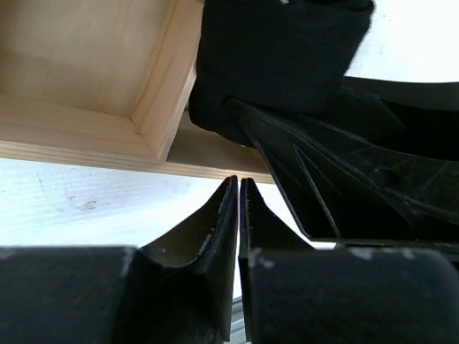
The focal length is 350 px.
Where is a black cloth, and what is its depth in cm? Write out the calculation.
Location: (275, 54)
Edge pixels: (202, 23), (357, 45)
Apparent size = sqrt((357 - 202)**2 + (45 - 23)**2) = 157 px
Actual size ~ 6.0 cm
Depth = focal length * actual size / apparent size = 350 * 6.0 / 157 = 13.4 cm
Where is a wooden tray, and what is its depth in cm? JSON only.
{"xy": [87, 12], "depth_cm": 16.5}
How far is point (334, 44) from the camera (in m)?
0.13
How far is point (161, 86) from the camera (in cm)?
17.4
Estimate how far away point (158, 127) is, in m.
0.17
